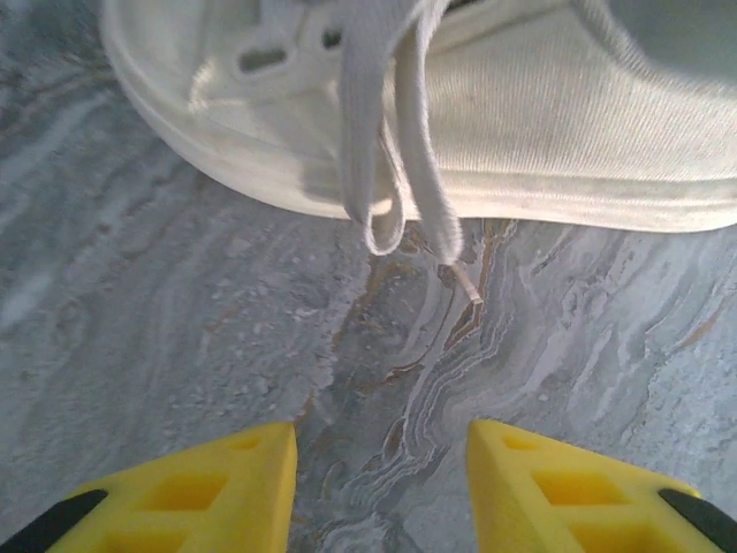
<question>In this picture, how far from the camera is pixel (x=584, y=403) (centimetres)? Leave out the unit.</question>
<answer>16.1</answer>
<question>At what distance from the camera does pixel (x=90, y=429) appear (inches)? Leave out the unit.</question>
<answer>7.5</answer>
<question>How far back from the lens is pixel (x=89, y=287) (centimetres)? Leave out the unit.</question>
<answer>19.7</answer>
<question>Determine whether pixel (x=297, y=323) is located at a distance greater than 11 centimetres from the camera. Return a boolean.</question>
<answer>True</answer>
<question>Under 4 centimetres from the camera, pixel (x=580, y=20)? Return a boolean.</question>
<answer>False</answer>
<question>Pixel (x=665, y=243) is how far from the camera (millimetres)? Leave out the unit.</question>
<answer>162</answer>
